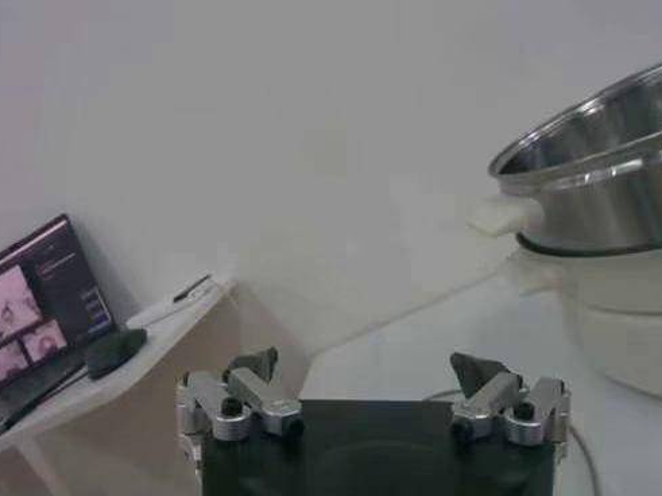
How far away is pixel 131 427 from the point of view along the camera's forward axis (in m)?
0.952

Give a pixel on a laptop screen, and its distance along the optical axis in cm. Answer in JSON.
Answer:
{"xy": [30, 297], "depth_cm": 88.8}

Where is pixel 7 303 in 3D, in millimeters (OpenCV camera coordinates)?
(-646, 112, 904)

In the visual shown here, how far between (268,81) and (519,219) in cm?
51.6

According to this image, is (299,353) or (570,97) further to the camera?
(299,353)

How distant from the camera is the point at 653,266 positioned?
29.2 centimetres

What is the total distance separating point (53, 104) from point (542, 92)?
32.54 inches

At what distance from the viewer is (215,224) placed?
804mm

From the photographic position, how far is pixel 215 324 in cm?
85.3

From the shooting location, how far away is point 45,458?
3.281 feet

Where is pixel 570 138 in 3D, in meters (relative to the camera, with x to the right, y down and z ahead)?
(0.266, -0.122, 0.478)

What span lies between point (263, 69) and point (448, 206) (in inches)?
14.70

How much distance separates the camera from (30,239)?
87.2cm

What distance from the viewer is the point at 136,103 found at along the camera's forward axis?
774 millimetres

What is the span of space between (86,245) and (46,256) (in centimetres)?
8.2

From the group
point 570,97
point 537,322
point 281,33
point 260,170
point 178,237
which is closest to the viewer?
point 537,322

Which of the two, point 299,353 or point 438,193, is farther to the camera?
point 299,353

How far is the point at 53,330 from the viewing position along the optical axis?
88.2 centimetres
